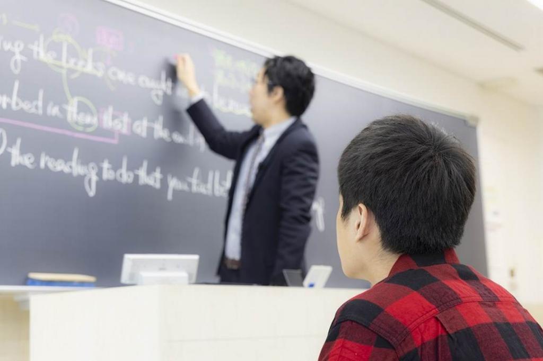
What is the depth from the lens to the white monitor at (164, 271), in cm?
194.7
